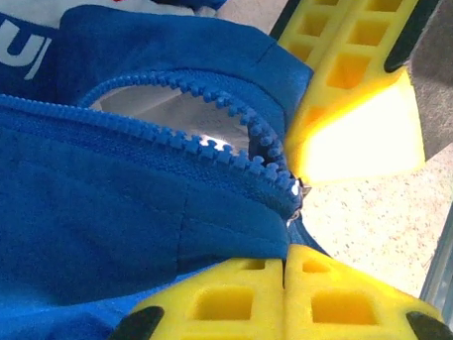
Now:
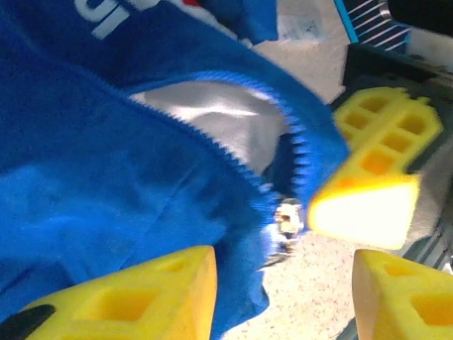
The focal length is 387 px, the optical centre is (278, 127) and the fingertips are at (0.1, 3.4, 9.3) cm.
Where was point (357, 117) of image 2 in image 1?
[314, 20]
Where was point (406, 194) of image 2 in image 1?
[400, 97]
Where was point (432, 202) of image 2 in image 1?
[451, 92]
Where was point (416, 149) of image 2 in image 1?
[395, 32]
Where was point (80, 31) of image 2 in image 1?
[12, 80]
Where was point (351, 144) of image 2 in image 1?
[311, 60]
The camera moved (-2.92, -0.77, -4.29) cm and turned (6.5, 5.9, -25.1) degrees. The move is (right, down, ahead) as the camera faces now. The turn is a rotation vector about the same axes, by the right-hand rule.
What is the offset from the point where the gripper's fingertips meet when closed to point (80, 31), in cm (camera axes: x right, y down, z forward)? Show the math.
Match in image 1: (12, 80)
Lens distortion: small
With the camera's turn undone = (12, 80) rotated by (-6.5, -5.9, 25.1) degrees = (-3, -1)
Shift in x = -3 - 80 = -83 px
Pixels from centre = -3 - 278 = -281 px
Depth = (focal length × move right - pixels from centre × move ahead) / shift = (387 × (-2.92) - (-281) × (-4.29)) / (-83) = (-1130.04 - 1205.49) / (-83) = -2335.53 / (-83) = 28.1 cm
Right of the camera ≈ -14.5 cm
Down from the camera ≈ -7.1 cm
From the fingertips = (right, down, depth) - fingertips = (-14.5, -7.1, 28.1) - (0.1, 3.4, 9.3) = (-14.6, -10.5, 18.8) cm
Would closing now pinch that exact spot? no
